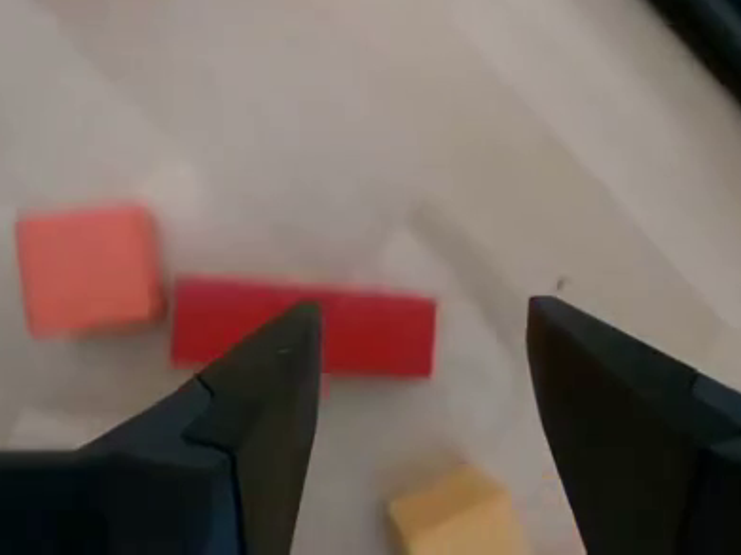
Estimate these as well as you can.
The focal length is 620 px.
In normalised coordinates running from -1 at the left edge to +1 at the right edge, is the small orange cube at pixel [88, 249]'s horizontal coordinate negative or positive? negative
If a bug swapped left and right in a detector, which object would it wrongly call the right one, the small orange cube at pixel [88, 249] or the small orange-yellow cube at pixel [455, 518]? the small orange cube
